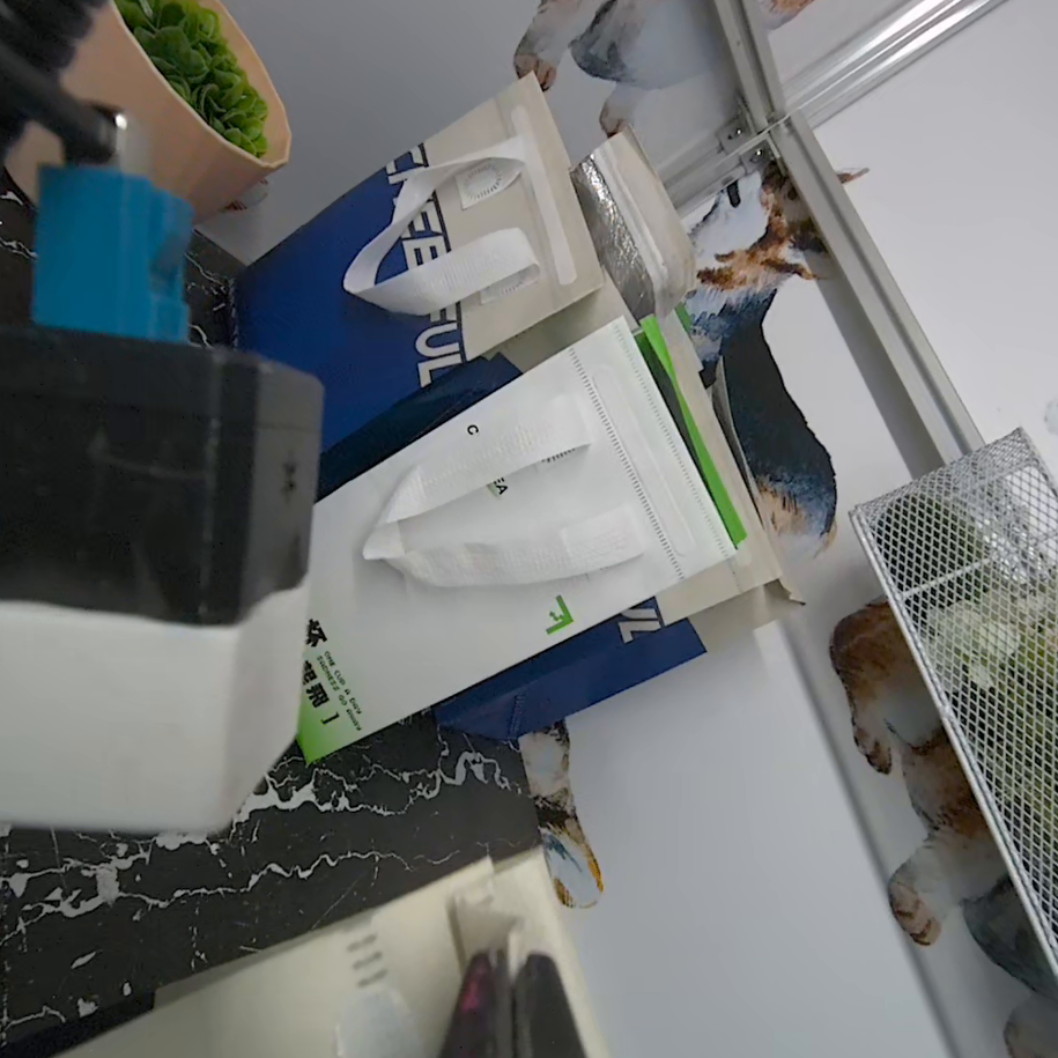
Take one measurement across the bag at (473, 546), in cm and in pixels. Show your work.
Real size ≈ 11.7 cm
Endpoints: (421, 438), (527, 657)
Apparent size = √((527 − 421)² + (657 − 438)²) = 243 px
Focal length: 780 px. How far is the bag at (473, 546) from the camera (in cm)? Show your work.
Distance from the camera = focal length × real size / apparent size = 780 × 11.7 / 243 = 37.6 cm
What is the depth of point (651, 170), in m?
0.544
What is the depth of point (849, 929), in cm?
56.4
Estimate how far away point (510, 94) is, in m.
0.496
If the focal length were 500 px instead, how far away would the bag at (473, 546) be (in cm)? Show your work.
Distance from the camera = focal length × real size / apparent size = 500 × 11.7 / 243 = 24.1 cm
